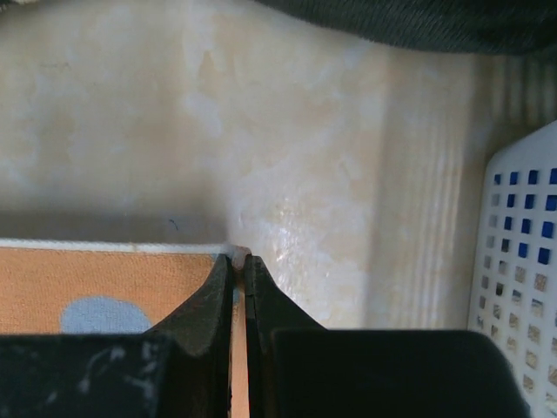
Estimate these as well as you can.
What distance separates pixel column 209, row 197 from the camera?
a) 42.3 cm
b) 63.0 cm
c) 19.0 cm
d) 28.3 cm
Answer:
c
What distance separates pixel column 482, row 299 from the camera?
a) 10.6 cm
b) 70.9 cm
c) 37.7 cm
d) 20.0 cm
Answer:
d
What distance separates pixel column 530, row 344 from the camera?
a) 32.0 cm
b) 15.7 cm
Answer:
b
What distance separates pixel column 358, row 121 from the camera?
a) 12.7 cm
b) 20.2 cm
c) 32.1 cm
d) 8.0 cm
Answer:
b
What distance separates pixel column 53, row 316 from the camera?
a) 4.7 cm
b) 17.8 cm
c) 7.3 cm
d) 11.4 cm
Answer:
b
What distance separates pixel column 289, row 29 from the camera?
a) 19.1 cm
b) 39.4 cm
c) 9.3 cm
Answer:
a
